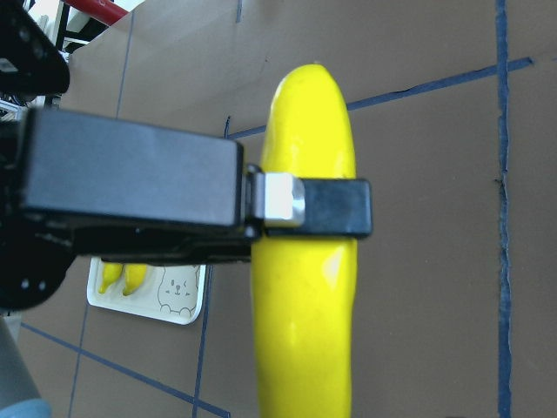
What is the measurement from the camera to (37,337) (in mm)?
1002

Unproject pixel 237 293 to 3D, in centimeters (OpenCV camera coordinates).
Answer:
(-5.9, 12.1, 56.2)

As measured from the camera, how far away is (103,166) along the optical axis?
0.097 m

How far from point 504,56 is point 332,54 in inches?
8.34

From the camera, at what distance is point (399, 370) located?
1.287 feet

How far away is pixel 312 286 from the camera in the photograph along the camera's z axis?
0.410 feet

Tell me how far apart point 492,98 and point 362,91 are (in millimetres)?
149

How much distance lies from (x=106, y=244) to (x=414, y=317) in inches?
12.96

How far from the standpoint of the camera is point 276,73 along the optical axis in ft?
1.948

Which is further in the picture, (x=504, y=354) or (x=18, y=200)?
(x=504, y=354)

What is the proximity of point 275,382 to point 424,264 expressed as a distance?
307mm

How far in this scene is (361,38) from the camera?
500 millimetres

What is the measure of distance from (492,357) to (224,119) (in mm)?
497

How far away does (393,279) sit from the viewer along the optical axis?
41.3 centimetres

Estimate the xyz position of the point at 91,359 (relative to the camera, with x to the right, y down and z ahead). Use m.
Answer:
(-0.375, 0.303, 0.802)

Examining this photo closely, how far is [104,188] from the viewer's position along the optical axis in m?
0.097

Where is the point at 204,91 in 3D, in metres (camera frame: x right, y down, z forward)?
(-0.132, -0.206, 0.710)

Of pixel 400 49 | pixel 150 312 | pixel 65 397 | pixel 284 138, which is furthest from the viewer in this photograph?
pixel 65 397

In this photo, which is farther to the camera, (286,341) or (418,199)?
(418,199)

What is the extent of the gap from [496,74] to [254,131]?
12.95 inches

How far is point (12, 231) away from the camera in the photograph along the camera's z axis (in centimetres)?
12.3

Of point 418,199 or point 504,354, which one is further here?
point 418,199

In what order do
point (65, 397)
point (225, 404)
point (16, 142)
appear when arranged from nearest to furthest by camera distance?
point (16, 142), point (225, 404), point (65, 397)
